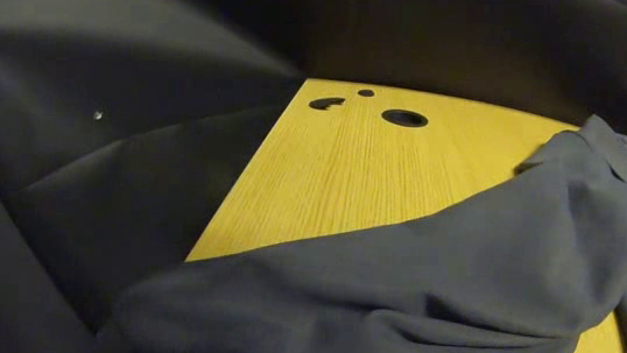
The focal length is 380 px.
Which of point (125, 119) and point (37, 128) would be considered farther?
point (125, 119)

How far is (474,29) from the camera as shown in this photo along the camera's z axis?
43.7 cm

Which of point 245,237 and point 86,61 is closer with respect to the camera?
point 245,237

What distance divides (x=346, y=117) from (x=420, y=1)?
0.685ft

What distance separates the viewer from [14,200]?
37.3 centimetres

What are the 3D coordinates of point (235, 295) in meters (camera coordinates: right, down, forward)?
(-0.038, 0.067, 0.173)

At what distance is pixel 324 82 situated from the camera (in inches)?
22.03

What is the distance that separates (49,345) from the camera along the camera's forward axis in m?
0.363

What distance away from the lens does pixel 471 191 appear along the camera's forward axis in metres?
0.309

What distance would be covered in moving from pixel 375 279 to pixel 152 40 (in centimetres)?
43.8

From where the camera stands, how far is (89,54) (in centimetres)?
39.9

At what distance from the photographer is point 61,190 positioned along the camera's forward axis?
0.421m

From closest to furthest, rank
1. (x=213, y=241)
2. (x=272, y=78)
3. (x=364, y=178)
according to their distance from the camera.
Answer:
(x=213, y=241)
(x=364, y=178)
(x=272, y=78)

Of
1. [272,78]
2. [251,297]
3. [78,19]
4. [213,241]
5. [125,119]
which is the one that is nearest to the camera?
[251,297]

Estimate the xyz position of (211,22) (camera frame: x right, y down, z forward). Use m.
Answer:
(-0.126, -0.247, 0.463)

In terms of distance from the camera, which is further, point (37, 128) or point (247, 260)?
point (37, 128)

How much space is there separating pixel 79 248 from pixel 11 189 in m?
0.144

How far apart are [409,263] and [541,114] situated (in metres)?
0.468

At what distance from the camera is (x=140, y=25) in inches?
16.55

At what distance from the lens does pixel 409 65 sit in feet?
1.678

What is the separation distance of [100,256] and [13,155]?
216 mm

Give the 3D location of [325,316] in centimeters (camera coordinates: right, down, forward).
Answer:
(0.8, 7.6, 16.9)

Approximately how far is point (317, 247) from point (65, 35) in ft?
1.421
